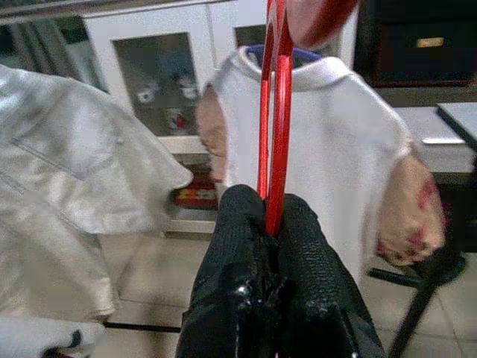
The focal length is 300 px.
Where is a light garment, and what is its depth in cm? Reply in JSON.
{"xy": [85, 171], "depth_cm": 59.0}
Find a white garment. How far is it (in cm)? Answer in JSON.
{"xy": [348, 138], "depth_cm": 38.2}
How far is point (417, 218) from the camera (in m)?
0.374
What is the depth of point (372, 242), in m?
0.418
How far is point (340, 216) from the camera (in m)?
0.428
